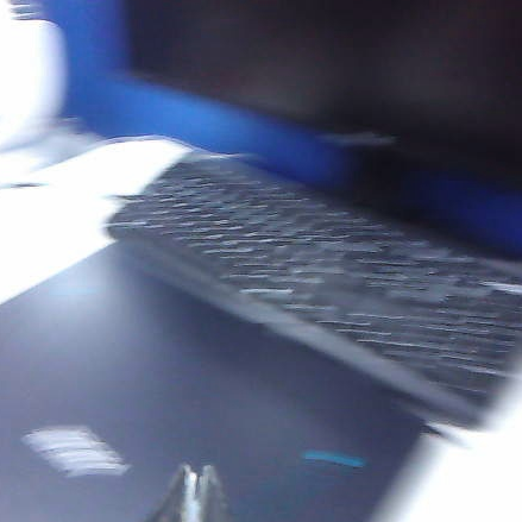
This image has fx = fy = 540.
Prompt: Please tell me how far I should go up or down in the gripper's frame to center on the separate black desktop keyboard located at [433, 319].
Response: down: 18.3cm

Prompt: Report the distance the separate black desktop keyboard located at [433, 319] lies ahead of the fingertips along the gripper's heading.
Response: 28.9cm

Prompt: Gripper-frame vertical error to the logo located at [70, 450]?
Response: down: 19.4cm

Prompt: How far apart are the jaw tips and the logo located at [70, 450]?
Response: 27.4cm

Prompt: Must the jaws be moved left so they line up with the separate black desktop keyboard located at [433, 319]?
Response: no

